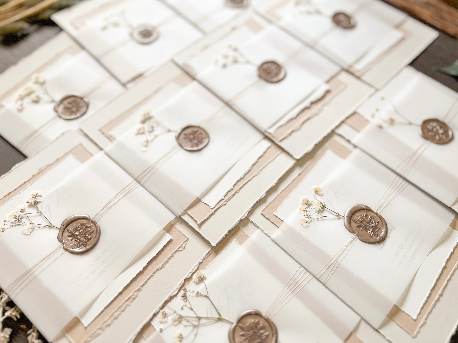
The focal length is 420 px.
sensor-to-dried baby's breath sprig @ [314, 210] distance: 11.6 inches
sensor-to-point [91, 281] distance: 10.7 inches
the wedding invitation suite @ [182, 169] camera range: 12.0 inches
